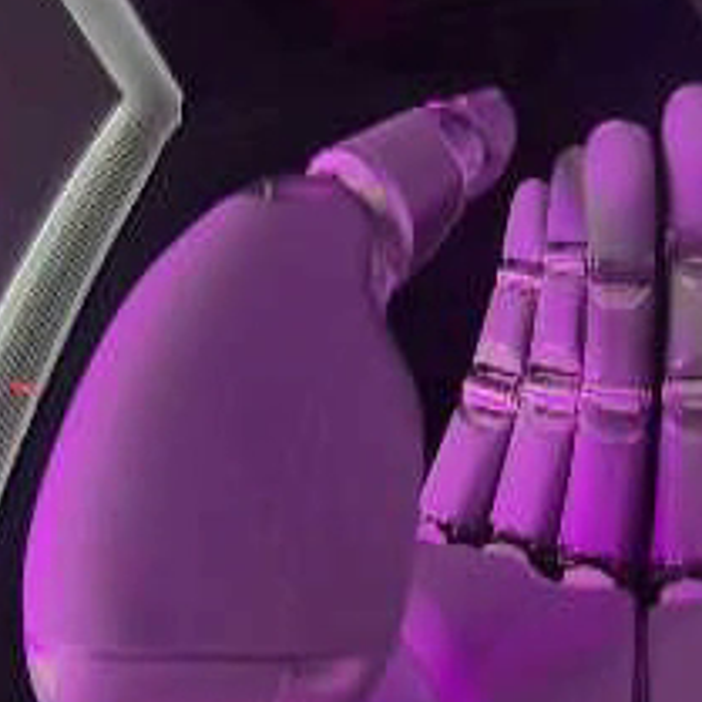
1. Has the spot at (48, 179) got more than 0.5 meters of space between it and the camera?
Yep
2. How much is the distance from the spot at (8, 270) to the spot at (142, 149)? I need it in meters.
0.59 meters
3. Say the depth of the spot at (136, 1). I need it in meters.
1.37 meters
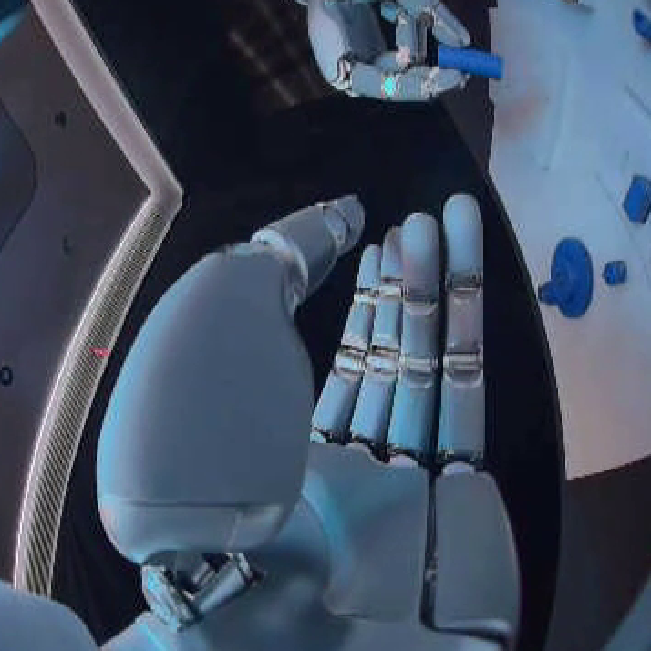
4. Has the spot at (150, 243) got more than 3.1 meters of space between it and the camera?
Nope
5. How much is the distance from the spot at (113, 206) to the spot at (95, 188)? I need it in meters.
0.14 meters
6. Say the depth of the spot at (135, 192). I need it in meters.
1.12 meters
